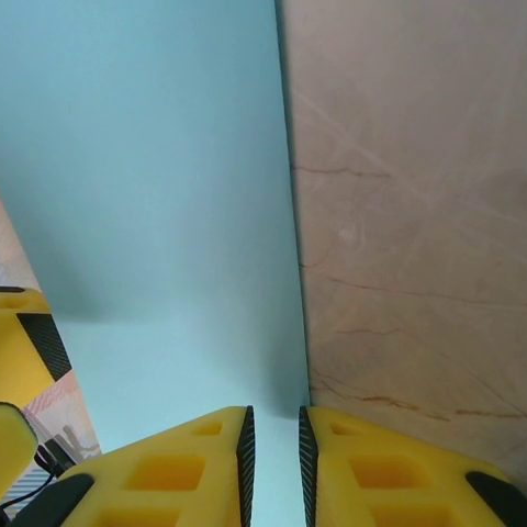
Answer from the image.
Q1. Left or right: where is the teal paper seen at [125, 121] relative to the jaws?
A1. left

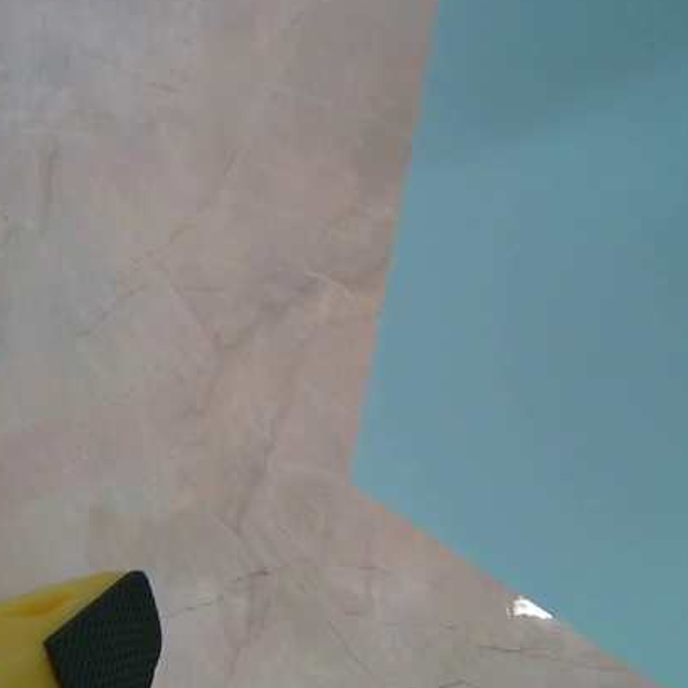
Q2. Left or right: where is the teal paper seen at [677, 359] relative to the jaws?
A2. right

